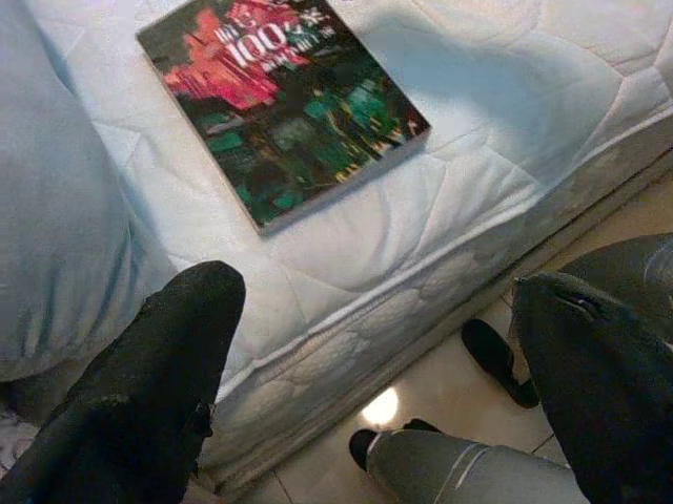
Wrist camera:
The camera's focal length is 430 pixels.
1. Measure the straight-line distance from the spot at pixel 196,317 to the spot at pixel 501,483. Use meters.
0.278 m
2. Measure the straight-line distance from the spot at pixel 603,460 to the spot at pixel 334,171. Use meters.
0.258 m
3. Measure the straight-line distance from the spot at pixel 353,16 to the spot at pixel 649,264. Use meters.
0.332 m
